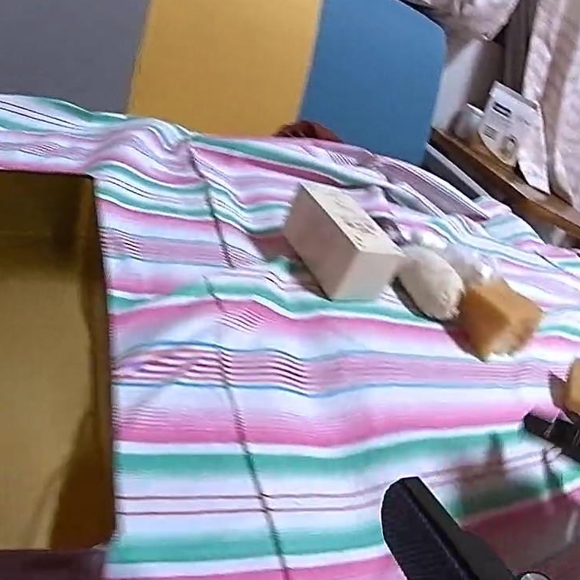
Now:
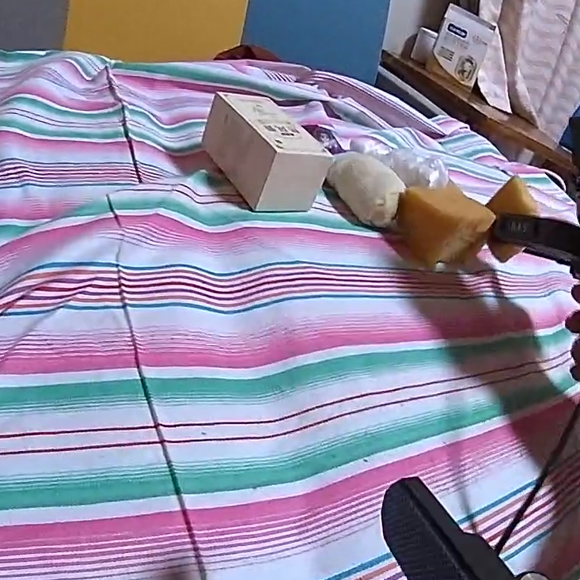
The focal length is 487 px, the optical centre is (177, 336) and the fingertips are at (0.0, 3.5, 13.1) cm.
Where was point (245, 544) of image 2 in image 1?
out of view
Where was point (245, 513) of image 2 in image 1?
[332, 572]
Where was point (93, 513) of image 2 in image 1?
[209, 568]
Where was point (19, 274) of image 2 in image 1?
[130, 347]
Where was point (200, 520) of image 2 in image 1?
[296, 577]
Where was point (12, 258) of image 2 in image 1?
[122, 331]
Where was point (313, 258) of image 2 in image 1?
[382, 348]
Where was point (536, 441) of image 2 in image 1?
[568, 517]
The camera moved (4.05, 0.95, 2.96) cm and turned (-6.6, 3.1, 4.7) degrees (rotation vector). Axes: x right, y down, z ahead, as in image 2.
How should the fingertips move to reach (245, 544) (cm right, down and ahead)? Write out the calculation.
In image 1: out of view, so can't triangulate
Depth ≈ 16.9 cm
Right of the camera ≈ 2.6 cm
Down from the camera ≈ 7.8 cm
Offset = (right, down, depth) − fingertips = (2.6, 7.8, 16.9) − (0.0, 3.5, 13.1) = (2.6, 4.3, 3.8) cm
Between the fingers? no
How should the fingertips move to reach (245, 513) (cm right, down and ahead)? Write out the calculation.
In image 1: (332, 572)
Lens distortion: too large to triangulate
Depth ≈ 17.7 cm
Right of the camera ≈ 2.6 cm
Down from the camera ≈ 6.8 cm
Offset = (right, down, depth) − fingertips = (2.6, 6.8, 17.7) − (0.0, 3.5, 13.1) = (2.6, 3.3, 4.6) cm
Between the fingers? no
